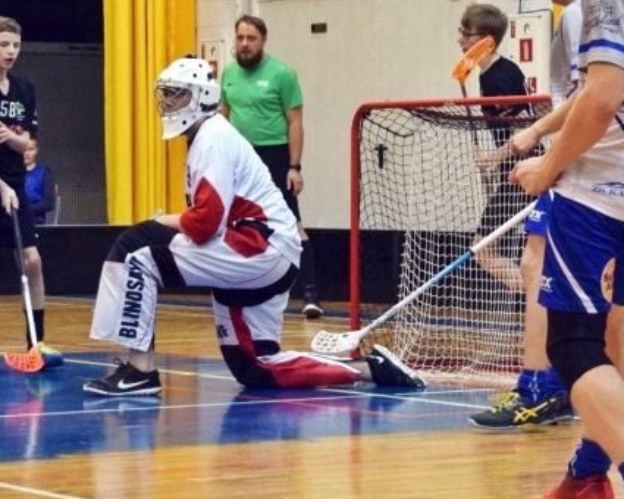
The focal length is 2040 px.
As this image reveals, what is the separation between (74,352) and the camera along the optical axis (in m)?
9.34

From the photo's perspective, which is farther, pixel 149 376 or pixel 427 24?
pixel 427 24

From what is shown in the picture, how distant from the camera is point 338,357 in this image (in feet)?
27.9

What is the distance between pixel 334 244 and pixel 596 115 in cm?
897

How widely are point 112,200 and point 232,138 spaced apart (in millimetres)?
6823

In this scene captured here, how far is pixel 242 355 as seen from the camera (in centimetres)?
756

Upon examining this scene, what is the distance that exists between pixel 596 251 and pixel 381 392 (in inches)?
131

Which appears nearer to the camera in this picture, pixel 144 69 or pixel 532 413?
pixel 532 413

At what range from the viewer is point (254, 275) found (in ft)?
24.1

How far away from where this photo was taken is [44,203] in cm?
897

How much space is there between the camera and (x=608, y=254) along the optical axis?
4.33 m

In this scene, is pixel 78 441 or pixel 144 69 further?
pixel 144 69

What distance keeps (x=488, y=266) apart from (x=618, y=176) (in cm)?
399

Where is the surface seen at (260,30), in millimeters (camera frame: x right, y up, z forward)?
(-279, 1188, 11047)

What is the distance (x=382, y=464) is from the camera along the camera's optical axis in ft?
18.5

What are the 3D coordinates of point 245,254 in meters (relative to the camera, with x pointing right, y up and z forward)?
(-0.23, -0.02, 7.31)

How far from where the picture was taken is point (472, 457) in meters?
5.79

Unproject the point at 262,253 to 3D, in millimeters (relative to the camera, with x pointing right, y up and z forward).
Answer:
(-178, -13, 7337)

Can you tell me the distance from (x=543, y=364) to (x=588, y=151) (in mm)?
2312

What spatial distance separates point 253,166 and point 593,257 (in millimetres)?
3296

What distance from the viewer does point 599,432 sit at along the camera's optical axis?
13.9ft

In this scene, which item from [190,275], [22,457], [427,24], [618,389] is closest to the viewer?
[618,389]

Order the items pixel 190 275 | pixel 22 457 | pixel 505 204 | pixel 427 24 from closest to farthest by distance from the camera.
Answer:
pixel 22 457, pixel 190 275, pixel 505 204, pixel 427 24
